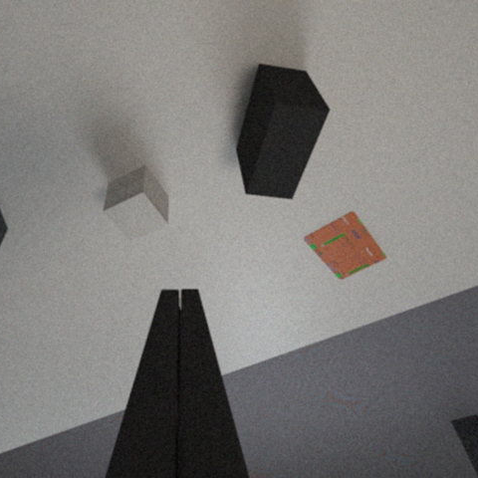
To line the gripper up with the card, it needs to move 6 in to the right.
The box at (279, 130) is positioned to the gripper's right.
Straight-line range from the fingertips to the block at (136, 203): 7 in.
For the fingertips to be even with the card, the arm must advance 8 in.
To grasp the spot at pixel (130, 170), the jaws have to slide left.
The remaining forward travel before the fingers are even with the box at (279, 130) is 5 in.
